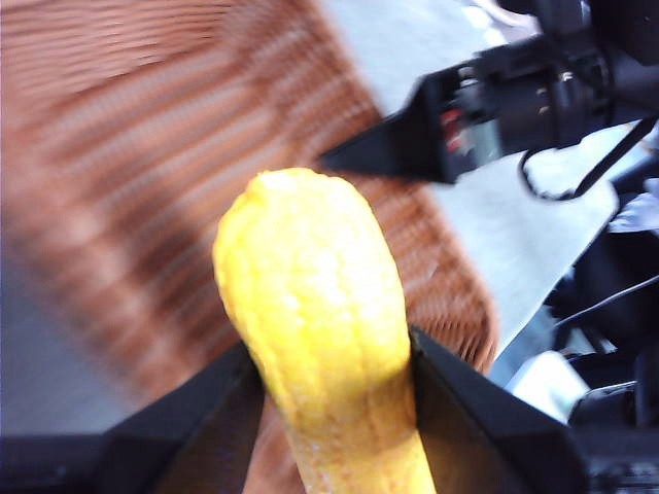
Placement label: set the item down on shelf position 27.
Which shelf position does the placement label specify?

The placement label specifies shelf position 27.

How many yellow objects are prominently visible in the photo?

One yellow object

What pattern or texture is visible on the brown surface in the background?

A ribbed, woven-looking texture

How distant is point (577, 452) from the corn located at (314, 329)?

61 mm.

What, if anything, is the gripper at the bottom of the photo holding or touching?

The gripper is holding a yellow object that resembles an ear of corn.

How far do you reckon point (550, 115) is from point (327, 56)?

142 mm.

